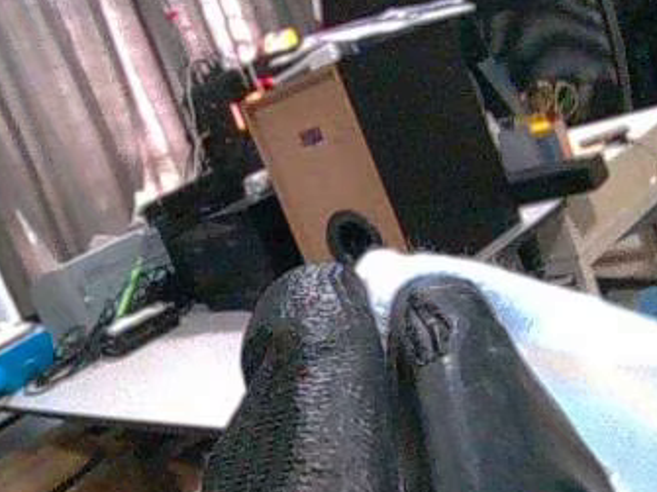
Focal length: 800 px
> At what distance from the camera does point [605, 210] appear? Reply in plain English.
Point [605, 210] sits 1334 mm from the camera.
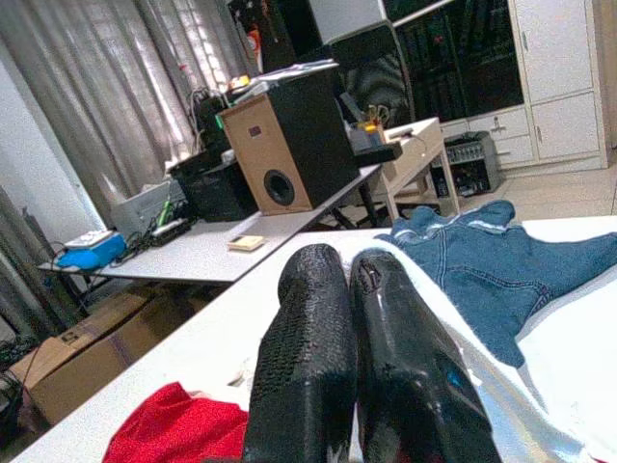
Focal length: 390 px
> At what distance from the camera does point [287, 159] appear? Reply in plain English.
Point [287, 159] sits 1046 mm from the camera.
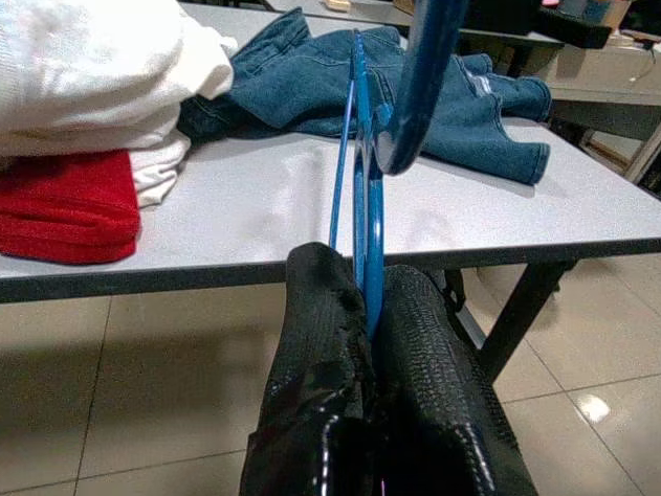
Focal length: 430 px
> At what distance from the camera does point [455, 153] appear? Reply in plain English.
Point [455, 153] sits 349 mm from the camera.
